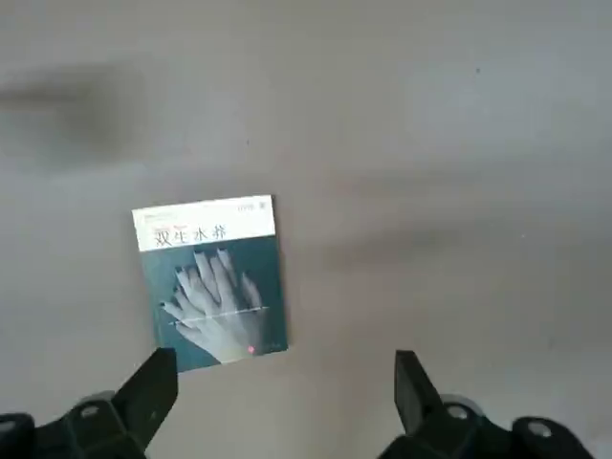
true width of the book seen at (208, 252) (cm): 16
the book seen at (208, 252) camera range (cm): 46
